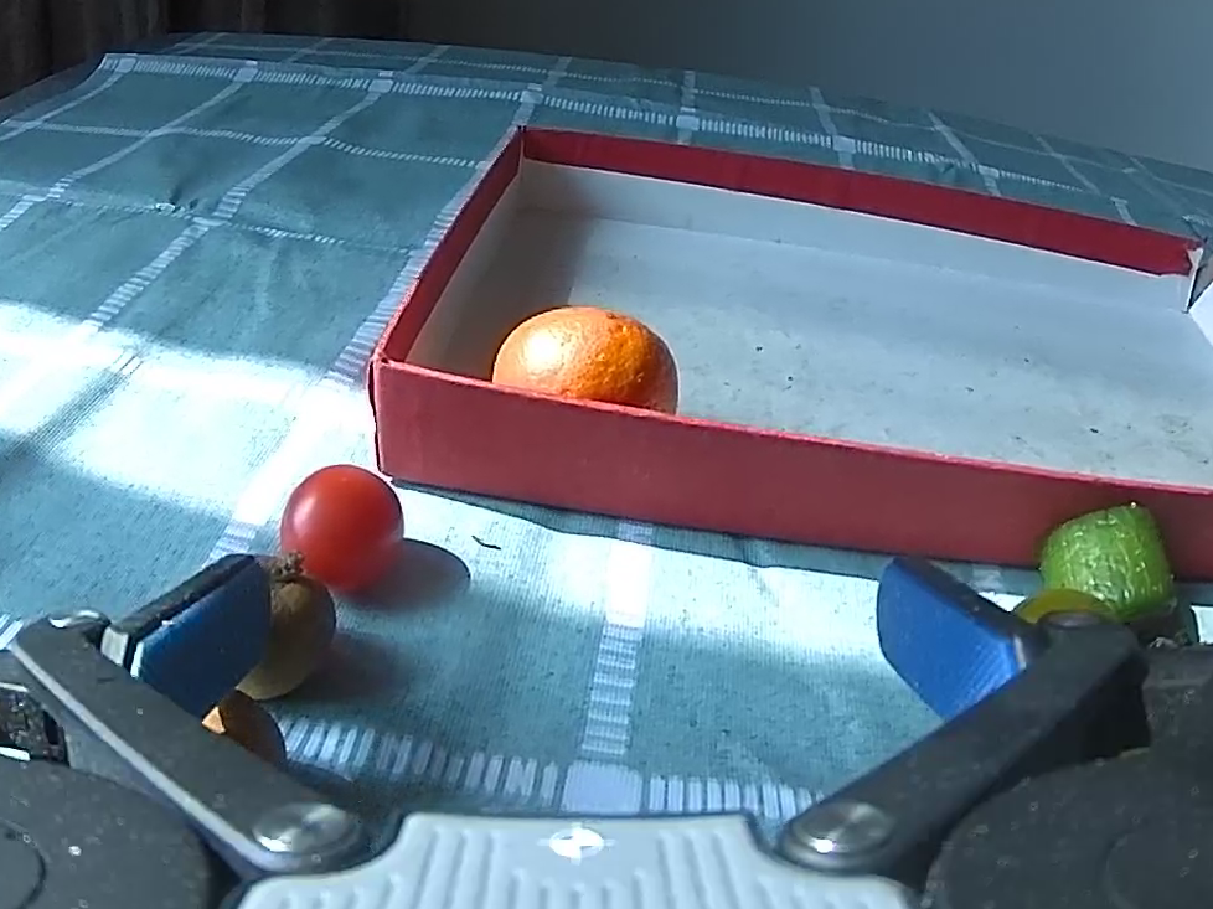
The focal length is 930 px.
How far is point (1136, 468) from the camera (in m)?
0.252
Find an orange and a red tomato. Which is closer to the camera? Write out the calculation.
Orange: at (588, 354), depth ≈ 20.8 cm
Red tomato: at (347, 522), depth ≈ 18.2 cm
Depths: 18.2 < 20.8
Closer: red tomato
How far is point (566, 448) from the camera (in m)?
0.206
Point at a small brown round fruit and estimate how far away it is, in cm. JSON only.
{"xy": [299, 605], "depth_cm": 15.7}
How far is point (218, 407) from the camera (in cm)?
23.9
